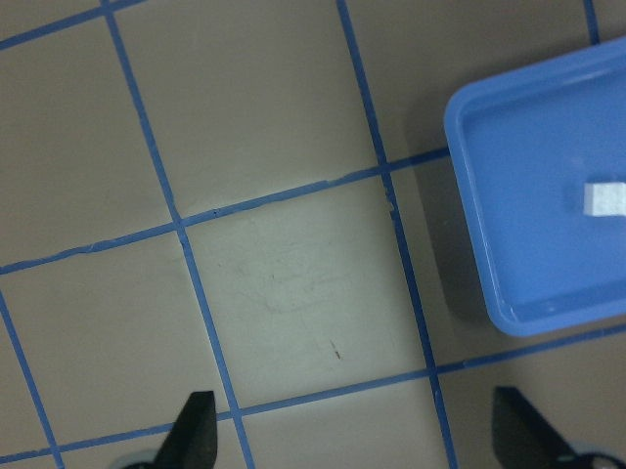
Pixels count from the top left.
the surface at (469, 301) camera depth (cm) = 51.2
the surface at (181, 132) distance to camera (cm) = 49.8
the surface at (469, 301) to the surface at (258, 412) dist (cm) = 28.2
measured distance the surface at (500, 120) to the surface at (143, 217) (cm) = 40.5
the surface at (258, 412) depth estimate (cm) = 54.7
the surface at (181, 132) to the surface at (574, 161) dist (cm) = 42.4
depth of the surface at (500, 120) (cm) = 47.9
